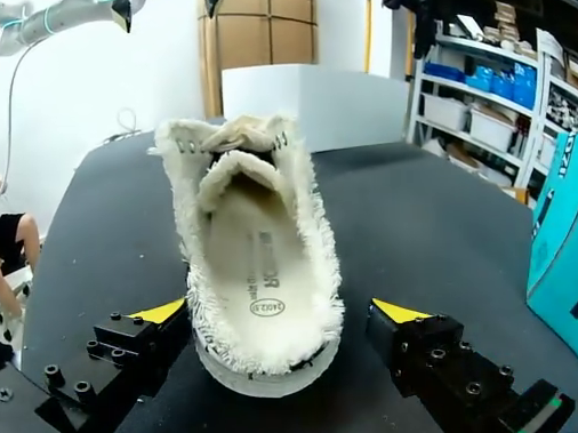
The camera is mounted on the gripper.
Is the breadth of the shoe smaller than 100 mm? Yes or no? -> yes
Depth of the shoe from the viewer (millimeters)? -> 129 mm
